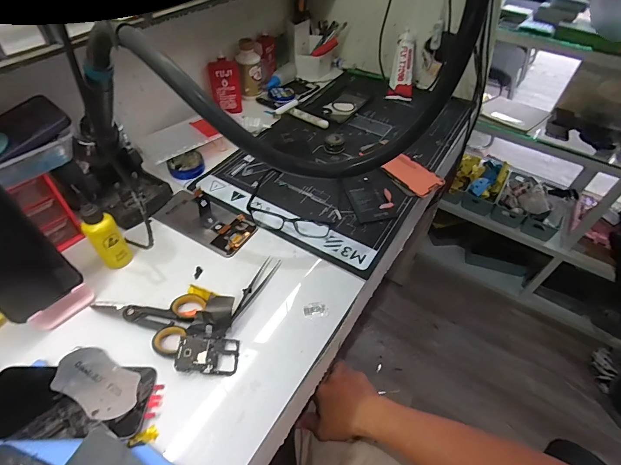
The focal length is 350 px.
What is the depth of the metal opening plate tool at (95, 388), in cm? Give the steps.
Opposite edges: (60, 360), (133, 408)
Real size parallel to the image plane ≈ 9.2 cm
Size in the image = √((133 - 60)² + (408 - 360)²) = 87 px
Distance from the camera = focal length · real size / size in the image = 350 · 9.2 / 87 = 37.0 cm
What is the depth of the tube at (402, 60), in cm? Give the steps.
Opposite edges: (406, 28), (398, 100)
Real size parallel to the image plane ≈ 16.5 cm
Size in the image = √((406 - 398)² + (100 - 28)²) = 72 px
Distance from the camera = focal length · real size / size in the image = 350 · 16.5 / 72 = 80.2 cm
